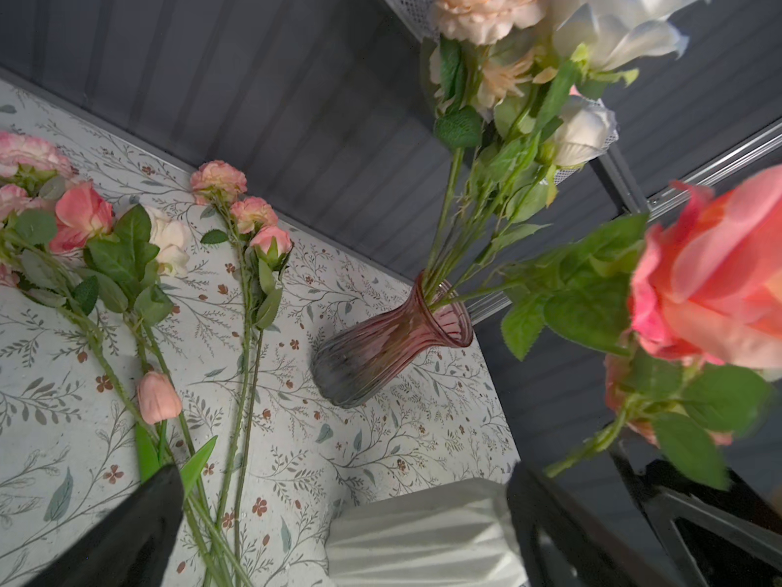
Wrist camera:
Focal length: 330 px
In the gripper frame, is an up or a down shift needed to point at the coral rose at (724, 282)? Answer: up
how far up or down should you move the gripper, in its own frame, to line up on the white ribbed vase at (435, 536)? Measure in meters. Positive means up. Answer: -0.215
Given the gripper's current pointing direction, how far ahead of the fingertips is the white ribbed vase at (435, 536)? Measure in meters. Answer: 0.104
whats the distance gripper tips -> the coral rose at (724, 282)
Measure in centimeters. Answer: 14.8
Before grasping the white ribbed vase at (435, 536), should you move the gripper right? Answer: yes
